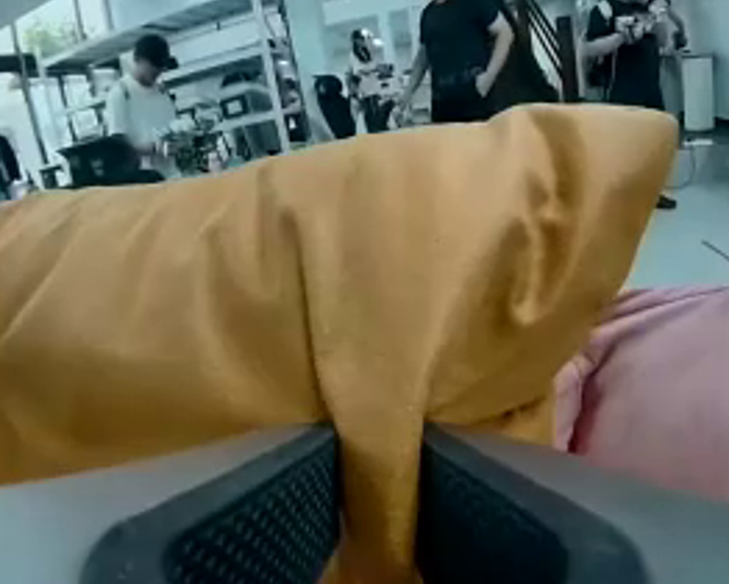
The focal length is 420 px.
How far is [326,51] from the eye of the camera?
266.7 centimetres

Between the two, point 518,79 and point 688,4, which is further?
point 518,79

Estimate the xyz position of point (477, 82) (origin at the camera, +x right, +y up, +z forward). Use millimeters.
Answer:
(651, 1190, 2155)

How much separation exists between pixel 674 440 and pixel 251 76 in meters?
3.136

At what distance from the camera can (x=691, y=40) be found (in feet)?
9.876

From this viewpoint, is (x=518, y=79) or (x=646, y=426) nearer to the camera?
(x=646, y=426)

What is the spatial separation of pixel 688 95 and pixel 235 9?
3.924m

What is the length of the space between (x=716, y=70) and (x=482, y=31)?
2.806 m

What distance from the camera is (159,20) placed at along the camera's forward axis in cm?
228.5

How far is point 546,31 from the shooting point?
14.699ft

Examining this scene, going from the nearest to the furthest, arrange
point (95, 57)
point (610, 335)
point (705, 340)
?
1. point (705, 340)
2. point (610, 335)
3. point (95, 57)

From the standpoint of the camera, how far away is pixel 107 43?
2412 millimetres

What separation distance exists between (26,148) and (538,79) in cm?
756.2

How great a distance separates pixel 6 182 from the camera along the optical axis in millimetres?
4434

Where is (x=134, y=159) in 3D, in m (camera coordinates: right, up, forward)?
(-0.806, 0.435, 1.313)

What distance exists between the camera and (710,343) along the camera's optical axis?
0.224 metres

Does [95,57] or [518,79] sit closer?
[95,57]

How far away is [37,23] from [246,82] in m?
5.720

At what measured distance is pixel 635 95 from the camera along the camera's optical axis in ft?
6.887

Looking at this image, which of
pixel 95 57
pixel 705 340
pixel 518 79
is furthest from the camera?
pixel 518 79

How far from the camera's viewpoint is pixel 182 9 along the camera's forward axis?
7.106 ft

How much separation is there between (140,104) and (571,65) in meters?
4.326

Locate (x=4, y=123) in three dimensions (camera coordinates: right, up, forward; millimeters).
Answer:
(-5334, 2221, 4758)
